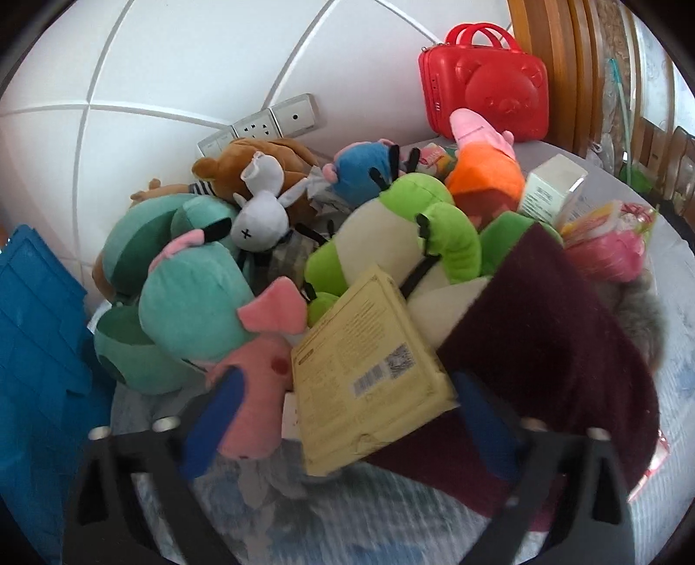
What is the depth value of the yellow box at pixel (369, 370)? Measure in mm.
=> 139 mm
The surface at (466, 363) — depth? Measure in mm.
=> 114 mm
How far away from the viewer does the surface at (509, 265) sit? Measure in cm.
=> 10.8 cm
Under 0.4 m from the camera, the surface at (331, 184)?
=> yes
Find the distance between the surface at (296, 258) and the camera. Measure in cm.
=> 29.8 cm
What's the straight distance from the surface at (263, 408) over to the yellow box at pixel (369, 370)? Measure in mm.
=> 94 mm
